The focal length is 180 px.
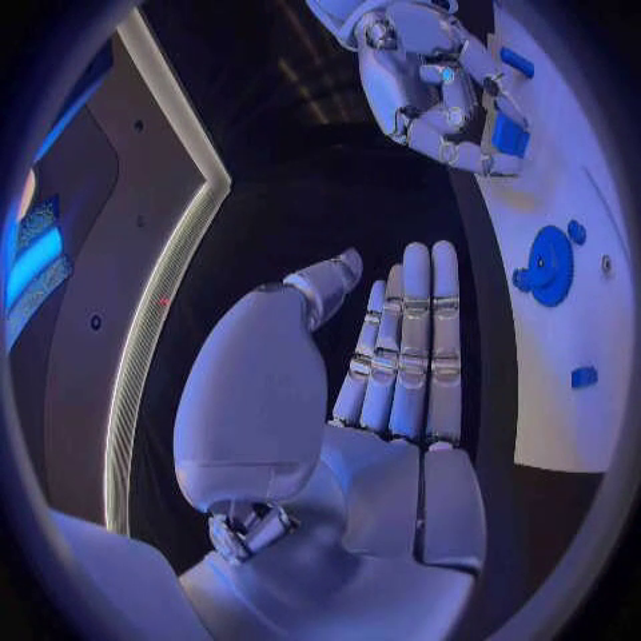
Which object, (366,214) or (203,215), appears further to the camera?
(203,215)

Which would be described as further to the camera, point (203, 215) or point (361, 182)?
point (203, 215)

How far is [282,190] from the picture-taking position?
3.507ft

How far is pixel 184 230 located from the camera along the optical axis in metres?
1.015

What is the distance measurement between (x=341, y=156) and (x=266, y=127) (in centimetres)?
64.4

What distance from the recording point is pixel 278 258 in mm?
866

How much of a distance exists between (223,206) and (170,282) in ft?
2.158

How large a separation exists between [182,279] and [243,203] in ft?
2.033

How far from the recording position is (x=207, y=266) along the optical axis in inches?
39.21

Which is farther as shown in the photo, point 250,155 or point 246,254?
point 250,155

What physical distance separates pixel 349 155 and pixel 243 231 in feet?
2.605

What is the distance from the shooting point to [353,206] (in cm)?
83.8

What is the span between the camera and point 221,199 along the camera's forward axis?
1.263 metres

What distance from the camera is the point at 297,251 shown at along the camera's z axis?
33.29 inches

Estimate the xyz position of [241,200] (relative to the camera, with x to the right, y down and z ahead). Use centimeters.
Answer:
(-62.3, -73.3, 118.5)

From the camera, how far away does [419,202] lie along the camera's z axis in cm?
71.1

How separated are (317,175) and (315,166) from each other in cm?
10.8

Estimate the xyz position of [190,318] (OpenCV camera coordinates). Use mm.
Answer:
(-765, -13, 882)

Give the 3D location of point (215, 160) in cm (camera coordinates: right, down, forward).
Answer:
(-93.5, -112.0, 118.2)

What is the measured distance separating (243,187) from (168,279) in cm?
82.6

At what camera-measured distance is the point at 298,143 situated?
1116 millimetres
